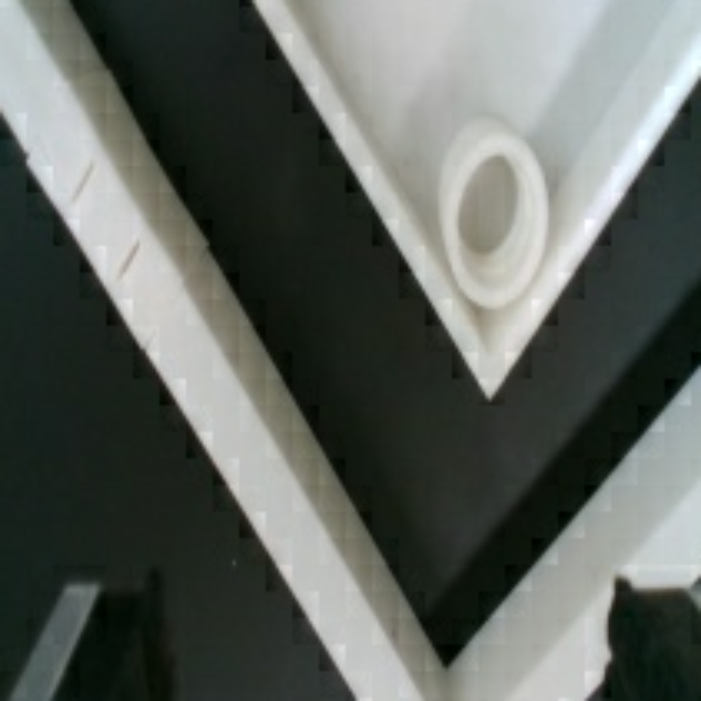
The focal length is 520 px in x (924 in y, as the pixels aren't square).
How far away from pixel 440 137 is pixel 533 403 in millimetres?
73

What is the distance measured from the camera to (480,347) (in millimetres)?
177

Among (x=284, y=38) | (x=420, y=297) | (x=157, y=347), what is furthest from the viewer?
(x=420, y=297)

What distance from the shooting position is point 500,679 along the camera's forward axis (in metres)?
0.212

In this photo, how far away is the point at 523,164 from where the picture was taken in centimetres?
16.7

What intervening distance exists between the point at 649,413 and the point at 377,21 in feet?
0.457

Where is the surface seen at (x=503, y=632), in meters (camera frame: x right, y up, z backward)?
(0.064, -0.067, -0.221)

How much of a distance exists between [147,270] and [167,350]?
0.057ft

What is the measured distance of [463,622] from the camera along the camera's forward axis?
0.236m

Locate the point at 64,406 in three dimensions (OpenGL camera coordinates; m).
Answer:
(-0.119, -0.013, -0.220)

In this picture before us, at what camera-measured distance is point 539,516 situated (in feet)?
0.734

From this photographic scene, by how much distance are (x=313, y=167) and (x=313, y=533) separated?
3.06 inches

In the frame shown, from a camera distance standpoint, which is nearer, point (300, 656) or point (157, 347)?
point (157, 347)

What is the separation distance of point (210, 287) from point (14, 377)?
0.297 ft

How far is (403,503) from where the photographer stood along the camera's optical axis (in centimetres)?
22.5

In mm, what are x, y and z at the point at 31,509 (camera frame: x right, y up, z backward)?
(-139, -39, -230)

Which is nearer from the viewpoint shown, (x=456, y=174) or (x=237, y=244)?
(x=456, y=174)

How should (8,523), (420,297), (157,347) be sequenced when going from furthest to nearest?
(8,523)
(420,297)
(157,347)

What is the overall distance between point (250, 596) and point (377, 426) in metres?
0.074

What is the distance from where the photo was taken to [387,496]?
224 mm

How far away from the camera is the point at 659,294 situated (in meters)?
0.204

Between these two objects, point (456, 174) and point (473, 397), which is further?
point (473, 397)

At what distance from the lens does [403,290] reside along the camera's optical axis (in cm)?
20.7
